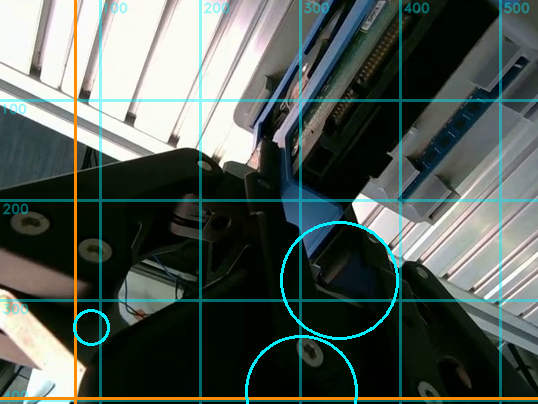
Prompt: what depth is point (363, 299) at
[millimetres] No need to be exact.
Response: 98

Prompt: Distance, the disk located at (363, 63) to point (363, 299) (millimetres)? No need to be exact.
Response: 69

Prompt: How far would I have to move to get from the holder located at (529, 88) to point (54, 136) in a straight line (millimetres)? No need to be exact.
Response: 1315

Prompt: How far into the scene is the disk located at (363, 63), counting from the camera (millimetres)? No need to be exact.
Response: 106

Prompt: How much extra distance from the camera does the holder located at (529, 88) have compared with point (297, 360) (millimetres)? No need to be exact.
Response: 203

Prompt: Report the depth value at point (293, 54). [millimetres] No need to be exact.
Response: 271

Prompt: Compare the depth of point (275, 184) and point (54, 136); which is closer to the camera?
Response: point (275, 184)

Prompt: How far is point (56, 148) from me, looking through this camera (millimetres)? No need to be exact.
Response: 1217

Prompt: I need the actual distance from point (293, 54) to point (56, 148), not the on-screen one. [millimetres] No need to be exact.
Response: 1206

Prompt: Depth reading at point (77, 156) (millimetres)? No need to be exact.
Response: 1231

